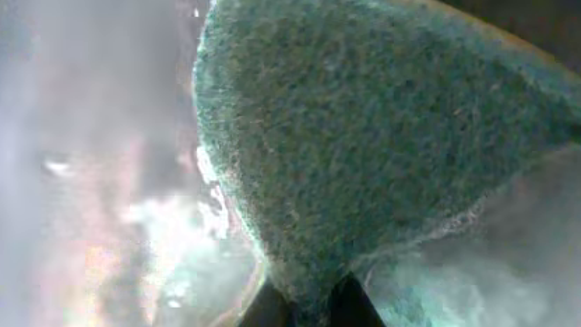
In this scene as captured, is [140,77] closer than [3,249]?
Yes

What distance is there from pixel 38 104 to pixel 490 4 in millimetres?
103

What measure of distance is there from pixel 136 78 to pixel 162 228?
0.119 feet

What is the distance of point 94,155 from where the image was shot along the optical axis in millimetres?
111

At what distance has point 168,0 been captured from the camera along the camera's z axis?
0.307ft

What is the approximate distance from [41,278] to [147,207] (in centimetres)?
4.3

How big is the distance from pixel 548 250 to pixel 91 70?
0.346 ft

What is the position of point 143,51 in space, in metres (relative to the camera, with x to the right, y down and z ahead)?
(-0.032, -0.025, 0.099)

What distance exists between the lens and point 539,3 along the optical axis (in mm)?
76

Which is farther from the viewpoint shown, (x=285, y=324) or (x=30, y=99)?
(x=30, y=99)

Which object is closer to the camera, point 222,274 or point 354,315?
point 354,315

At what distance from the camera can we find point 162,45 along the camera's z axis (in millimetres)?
97

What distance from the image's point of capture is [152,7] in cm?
9.5

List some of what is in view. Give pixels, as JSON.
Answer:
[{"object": "green sponge", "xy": [351, 120]}]

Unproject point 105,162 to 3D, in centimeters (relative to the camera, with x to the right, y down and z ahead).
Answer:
(-4.4, 0.0, 11.1)

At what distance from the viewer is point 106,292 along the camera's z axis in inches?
4.86

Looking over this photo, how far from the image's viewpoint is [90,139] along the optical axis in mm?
110

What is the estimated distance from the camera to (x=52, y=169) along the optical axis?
0.378ft
